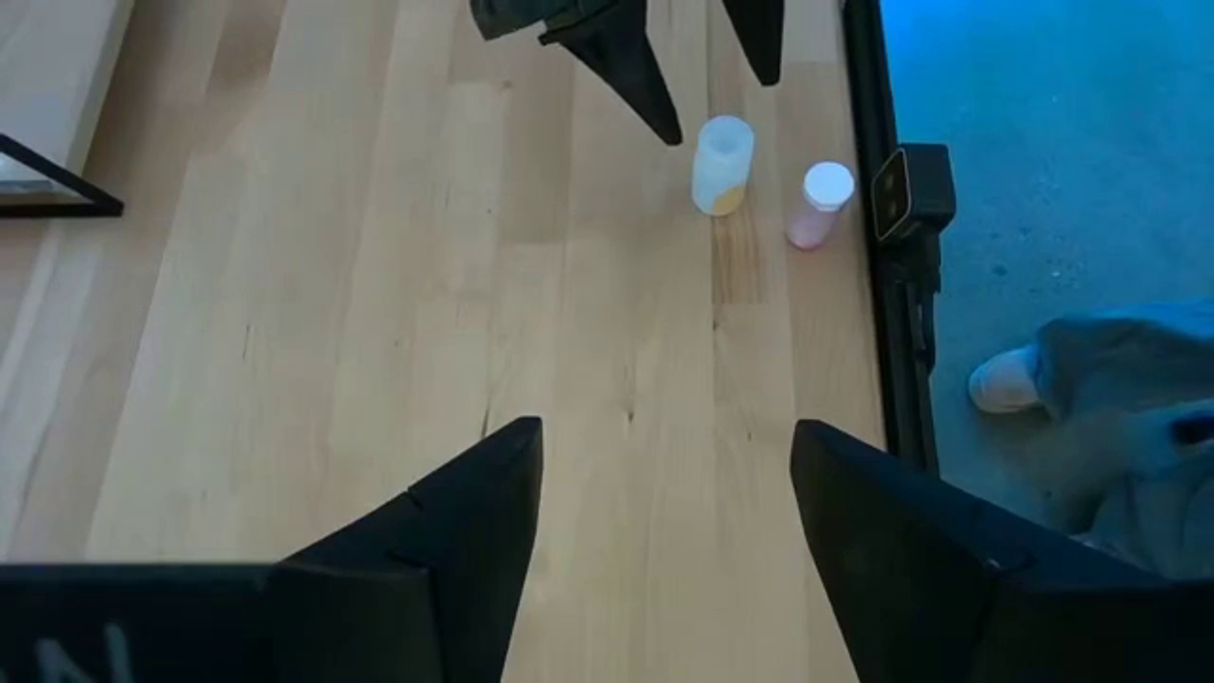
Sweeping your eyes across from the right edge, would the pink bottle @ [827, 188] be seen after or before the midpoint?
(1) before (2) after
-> (1)
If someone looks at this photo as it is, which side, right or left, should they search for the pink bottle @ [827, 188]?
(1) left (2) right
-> (2)
